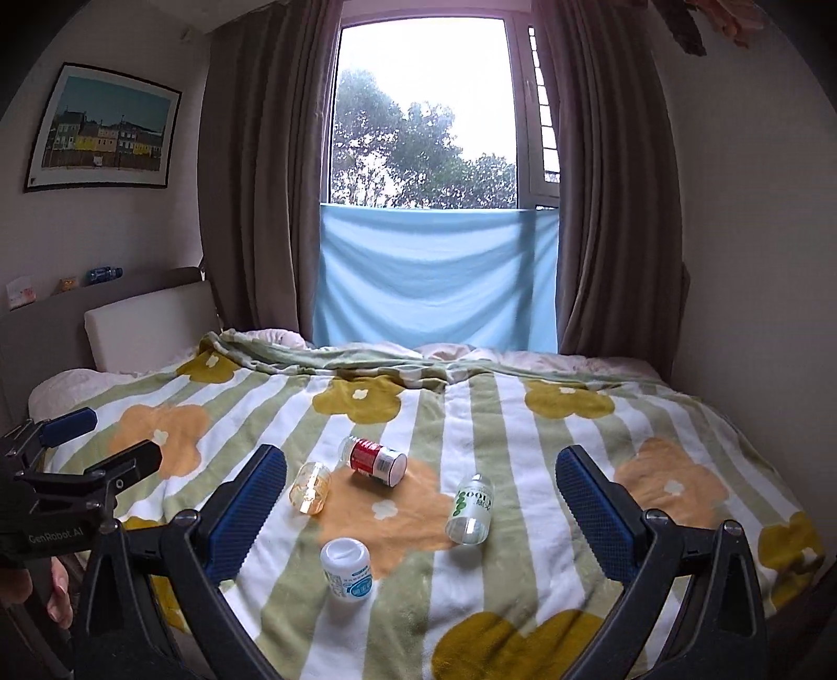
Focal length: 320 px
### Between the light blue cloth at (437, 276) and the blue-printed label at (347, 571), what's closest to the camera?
The blue-printed label.

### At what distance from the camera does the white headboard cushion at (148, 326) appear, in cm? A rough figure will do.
About 85 cm.

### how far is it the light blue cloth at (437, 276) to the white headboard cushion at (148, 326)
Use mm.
About 1177 mm.

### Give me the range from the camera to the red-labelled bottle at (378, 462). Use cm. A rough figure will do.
About 55 cm.

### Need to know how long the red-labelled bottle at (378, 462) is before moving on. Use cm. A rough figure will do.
About 13 cm.

